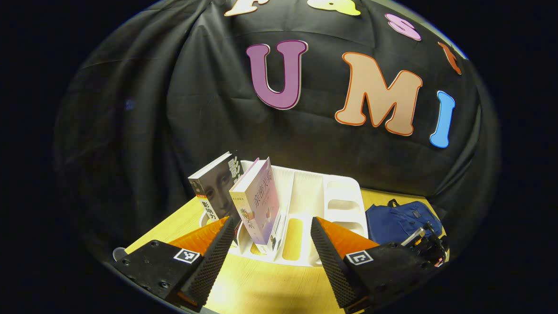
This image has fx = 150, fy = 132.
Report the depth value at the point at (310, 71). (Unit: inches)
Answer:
17
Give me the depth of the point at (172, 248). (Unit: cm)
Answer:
6
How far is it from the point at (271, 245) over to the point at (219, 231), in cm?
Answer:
29
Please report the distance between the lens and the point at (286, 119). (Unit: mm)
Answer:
562
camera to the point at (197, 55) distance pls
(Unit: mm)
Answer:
432
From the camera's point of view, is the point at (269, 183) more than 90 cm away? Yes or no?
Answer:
no
